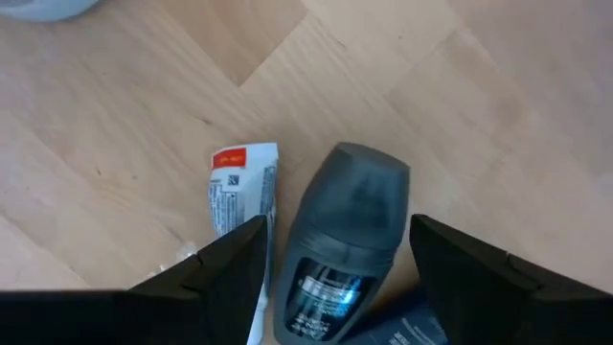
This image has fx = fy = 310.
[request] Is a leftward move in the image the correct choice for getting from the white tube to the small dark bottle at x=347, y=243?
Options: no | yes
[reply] no
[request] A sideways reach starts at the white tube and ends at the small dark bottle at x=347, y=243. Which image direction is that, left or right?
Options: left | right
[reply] right
